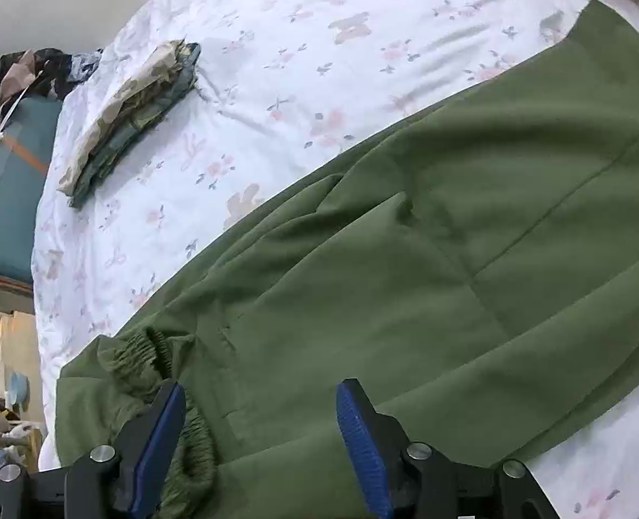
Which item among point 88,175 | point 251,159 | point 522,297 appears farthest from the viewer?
point 88,175

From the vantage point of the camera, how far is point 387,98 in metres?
0.271

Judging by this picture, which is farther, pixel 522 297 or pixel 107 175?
pixel 107 175

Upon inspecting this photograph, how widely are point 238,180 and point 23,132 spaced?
891 mm

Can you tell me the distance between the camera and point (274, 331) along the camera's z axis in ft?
0.783

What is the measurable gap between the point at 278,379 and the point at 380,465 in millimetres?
167

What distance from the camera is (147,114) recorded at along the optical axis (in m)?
0.433

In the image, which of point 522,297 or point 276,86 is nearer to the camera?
point 522,297

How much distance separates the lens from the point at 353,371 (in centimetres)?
20.6

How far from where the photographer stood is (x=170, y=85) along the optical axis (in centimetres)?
42.4

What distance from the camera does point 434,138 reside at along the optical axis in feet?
0.705

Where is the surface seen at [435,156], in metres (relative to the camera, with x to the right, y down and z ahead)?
(0.080, -0.071, 0.213)

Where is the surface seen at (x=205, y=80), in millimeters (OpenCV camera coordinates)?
(-153, -271, 428)

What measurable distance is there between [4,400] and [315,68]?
8.432 ft

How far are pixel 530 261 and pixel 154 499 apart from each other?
0.686ft

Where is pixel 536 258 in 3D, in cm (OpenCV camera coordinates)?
(13.1, -0.5, 17.1)

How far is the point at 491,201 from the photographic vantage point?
19.1 cm

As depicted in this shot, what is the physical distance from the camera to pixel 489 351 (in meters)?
0.157

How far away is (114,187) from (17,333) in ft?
7.572

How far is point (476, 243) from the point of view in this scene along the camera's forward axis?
191 mm

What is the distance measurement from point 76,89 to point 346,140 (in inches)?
48.25

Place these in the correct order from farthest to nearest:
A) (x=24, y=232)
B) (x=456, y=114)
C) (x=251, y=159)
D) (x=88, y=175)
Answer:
(x=24, y=232) > (x=88, y=175) > (x=251, y=159) > (x=456, y=114)

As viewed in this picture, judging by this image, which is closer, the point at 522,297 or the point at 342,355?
the point at 522,297
